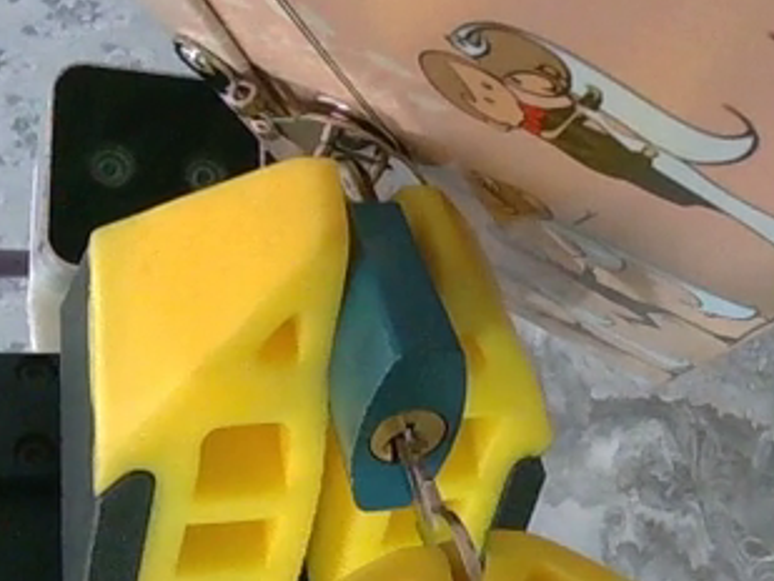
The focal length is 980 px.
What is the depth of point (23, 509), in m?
0.15
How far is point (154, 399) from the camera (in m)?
0.10
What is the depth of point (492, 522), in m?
0.12
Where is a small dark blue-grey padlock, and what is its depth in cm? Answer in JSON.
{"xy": [397, 369], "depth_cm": 9.7}
